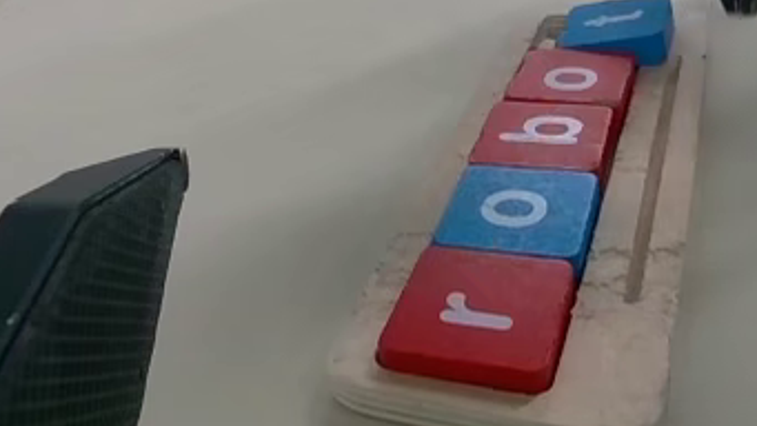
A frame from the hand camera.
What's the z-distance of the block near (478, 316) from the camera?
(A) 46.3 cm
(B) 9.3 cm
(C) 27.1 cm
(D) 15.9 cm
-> (D)
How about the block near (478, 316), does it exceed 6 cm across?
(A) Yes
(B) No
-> (B)
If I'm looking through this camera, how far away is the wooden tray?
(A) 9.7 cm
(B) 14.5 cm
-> (B)
